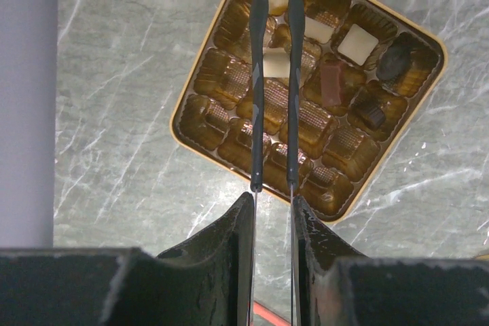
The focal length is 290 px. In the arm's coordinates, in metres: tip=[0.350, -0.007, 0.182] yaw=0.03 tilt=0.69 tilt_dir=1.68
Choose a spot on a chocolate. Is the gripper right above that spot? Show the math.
Chocolate: pixel (394, 62)
Spot straight below the gripper: (289, 157)
Error right in the picture ≈ 0.088 m
Error up in the picture ≈ 0.082 m
Picture right, in the arm's axes = (cos(yaw), sin(yaw)) = (cos(0.03), sin(0.03)) = (1.000, 0.030)
Picture up, in the arm's axes = (-sin(yaw), cos(yaw)) = (-0.030, 1.000)
Move = error right × picture right + error up × picture up = 0.088 × (1.000, 0.030) + 0.082 × (-0.030, 1.000) = (0.086, 0.085) m
Target = tip + move = (0.350, -0.007) + (0.086, 0.085) = (0.436, 0.078) m
Distance to move = √(0.086² + 0.085²) = 0.121 m
Lined up (within 0.02 m)? 0.121 ≥ 0.02, so no
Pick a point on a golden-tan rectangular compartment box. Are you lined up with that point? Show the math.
Golden-tan rectangular compartment box: pixel (344, 147)
Spot straight below the gripper: (289, 157)
Error right in the picture ≈ 0.048 m
Error up in the picture ≈ 0.010 m
Picture right, in the arm's axes = (cos(yaw), sin(yaw)) = (cos(0.03), sin(0.03)) = (1.000, 0.030)
Picture up, in the arm's axes = (-sin(yaw), cos(yaw)) = (-0.030, 1.000)
Move = error right × picture right + error up × picture up = 0.048 × (1.000, 0.030) + 0.010 × (-0.030, 1.000) = (0.048, 0.011) m
Target = tip + move = (0.350, -0.007) + (0.048, 0.011) = (0.398, 0.004) m
Distance to move = √(0.048² + 0.011²) = 0.049 m
Lined up (within 0.02 m)? 0.049 ≥ 0.02, so no
